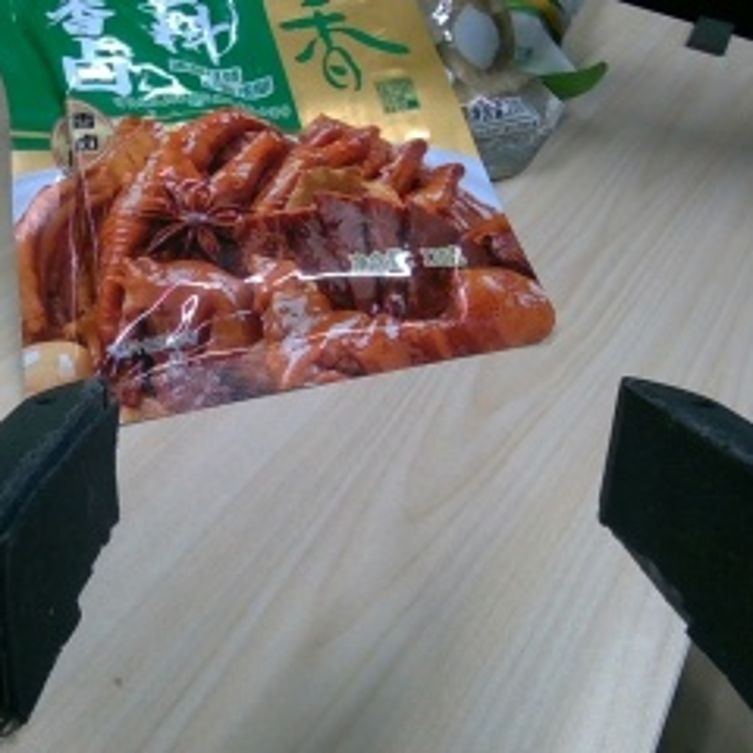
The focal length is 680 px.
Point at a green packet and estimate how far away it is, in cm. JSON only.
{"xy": [271, 249], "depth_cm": 20.8}
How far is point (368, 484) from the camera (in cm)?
17.9
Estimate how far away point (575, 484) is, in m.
0.18
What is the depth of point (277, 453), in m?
0.18
